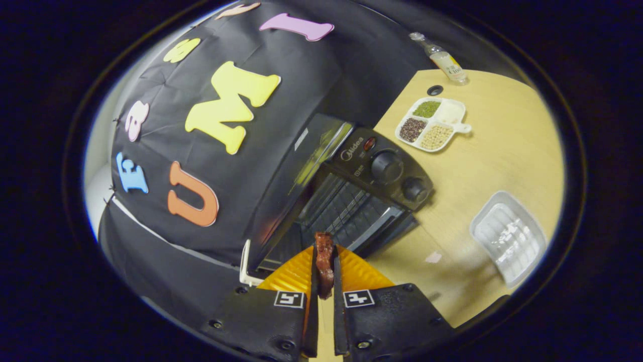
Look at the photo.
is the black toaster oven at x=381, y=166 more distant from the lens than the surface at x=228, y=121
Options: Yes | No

No

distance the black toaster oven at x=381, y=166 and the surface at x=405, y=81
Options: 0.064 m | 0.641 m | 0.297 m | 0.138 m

0.641 m

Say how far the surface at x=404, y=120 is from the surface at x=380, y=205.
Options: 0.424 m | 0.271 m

0.271 m

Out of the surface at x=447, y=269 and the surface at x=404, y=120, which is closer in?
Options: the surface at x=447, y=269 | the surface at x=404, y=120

the surface at x=447, y=269

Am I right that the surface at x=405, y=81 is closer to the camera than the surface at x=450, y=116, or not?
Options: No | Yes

No

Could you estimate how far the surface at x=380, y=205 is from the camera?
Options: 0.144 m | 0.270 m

0.270 m

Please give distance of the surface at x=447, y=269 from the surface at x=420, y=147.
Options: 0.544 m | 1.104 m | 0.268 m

0.268 m

